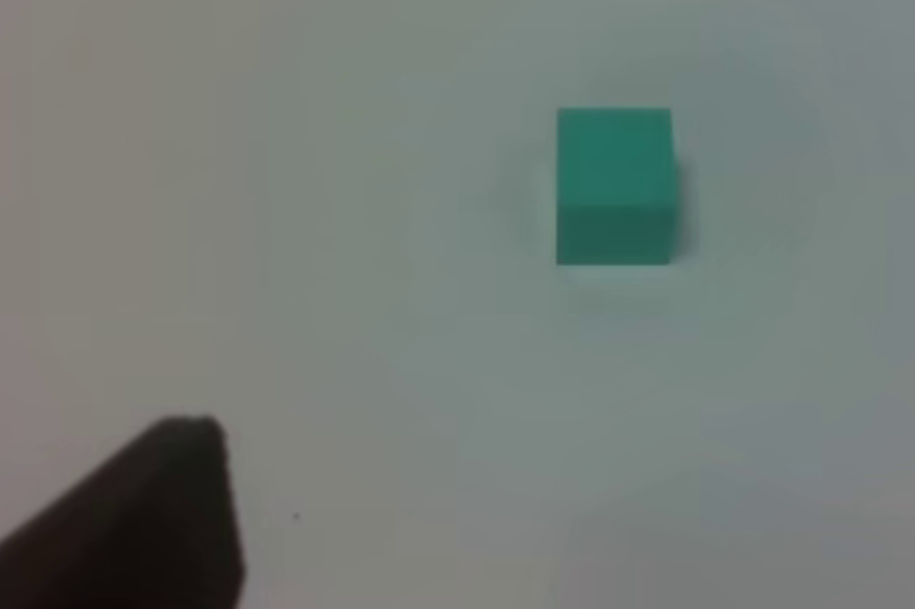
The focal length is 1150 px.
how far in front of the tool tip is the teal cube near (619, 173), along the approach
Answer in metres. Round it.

approximately 0.26 metres

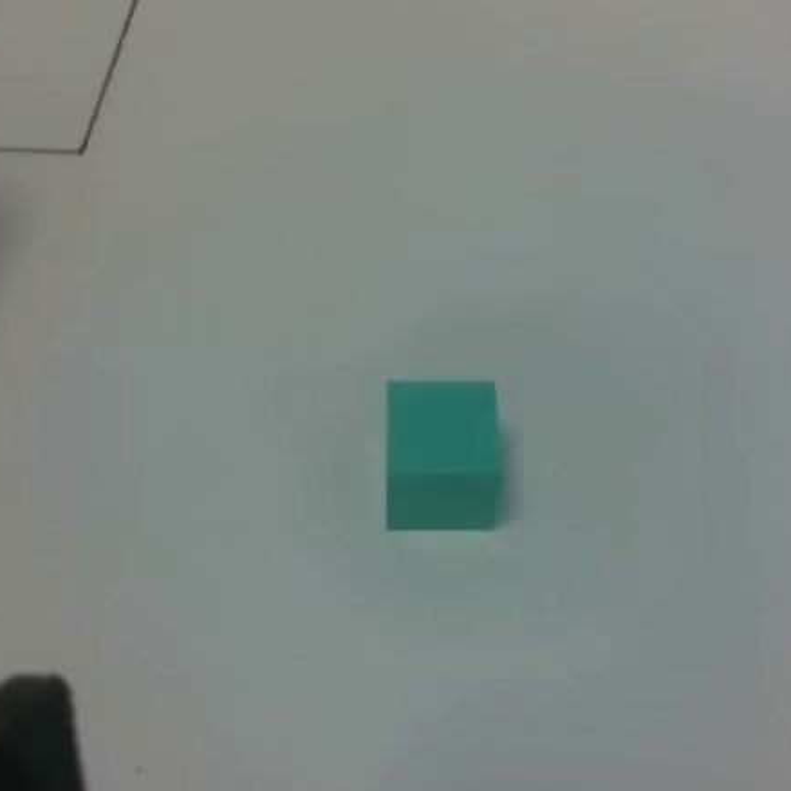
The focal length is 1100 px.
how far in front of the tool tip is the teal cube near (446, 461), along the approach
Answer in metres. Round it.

approximately 0.25 metres

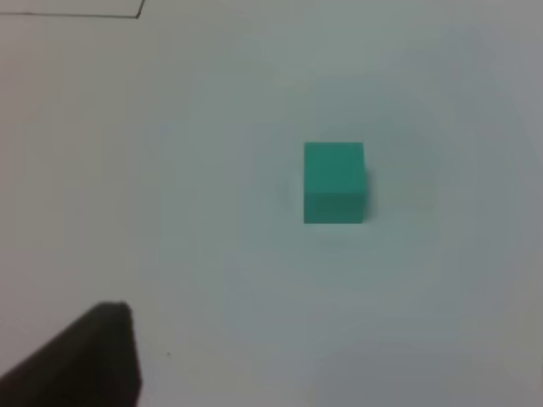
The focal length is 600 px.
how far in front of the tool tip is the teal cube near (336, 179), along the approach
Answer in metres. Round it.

approximately 0.25 metres

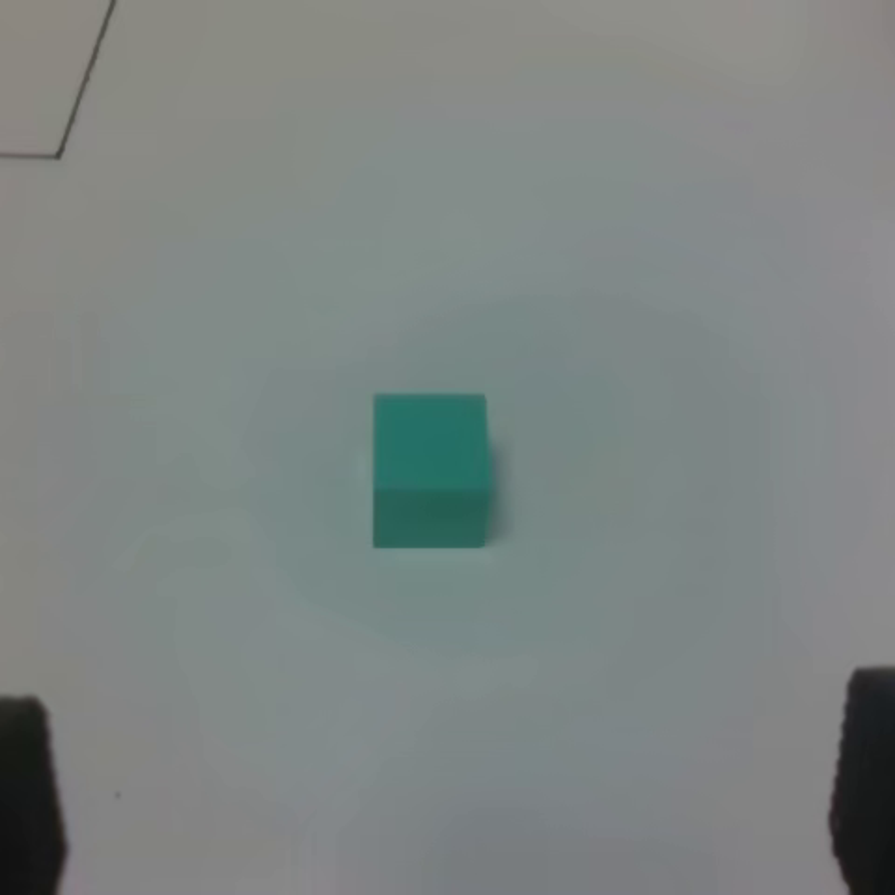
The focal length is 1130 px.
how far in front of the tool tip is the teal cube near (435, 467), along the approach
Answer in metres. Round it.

approximately 0.25 metres

